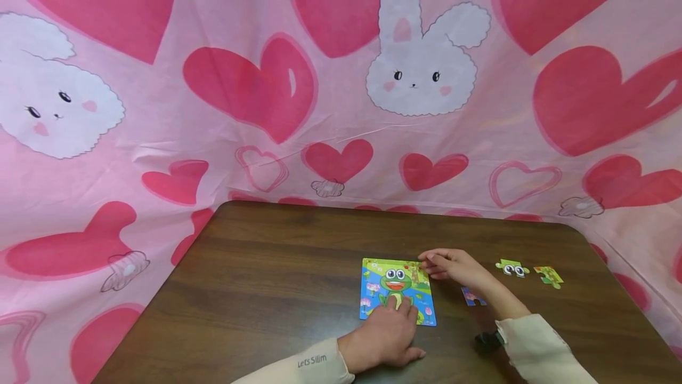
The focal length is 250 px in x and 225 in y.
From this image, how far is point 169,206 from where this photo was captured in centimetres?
52.5

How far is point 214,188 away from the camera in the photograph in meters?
0.648

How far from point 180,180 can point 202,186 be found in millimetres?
54

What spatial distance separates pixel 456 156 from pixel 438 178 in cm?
7.5

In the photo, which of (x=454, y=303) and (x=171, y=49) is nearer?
(x=171, y=49)

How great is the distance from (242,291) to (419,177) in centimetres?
49.3

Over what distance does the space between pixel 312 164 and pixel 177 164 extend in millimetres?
290

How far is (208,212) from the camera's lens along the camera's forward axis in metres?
0.703

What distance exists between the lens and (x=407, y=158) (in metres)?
0.547

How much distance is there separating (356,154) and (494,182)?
1.116ft

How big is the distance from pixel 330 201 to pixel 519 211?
0.504m

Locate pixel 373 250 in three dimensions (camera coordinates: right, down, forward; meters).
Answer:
(0.077, 0.165, 0.612)

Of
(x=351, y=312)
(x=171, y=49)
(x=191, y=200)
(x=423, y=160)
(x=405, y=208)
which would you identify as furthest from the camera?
(x=405, y=208)

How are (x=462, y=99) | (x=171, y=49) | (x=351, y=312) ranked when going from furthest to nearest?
(x=351, y=312)
(x=462, y=99)
(x=171, y=49)

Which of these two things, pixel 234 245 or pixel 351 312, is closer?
pixel 351 312

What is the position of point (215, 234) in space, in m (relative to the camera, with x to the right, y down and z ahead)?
(-0.328, 0.126, 0.642)

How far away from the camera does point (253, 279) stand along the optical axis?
55.7cm

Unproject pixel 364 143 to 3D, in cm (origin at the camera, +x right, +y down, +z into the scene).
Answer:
(4.7, -11.2, 52.9)

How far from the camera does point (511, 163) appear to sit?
1.781ft

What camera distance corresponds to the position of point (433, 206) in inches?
26.62

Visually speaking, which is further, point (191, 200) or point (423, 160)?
point (191, 200)

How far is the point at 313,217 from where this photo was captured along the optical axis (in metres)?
0.727

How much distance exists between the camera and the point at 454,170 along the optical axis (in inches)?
22.62
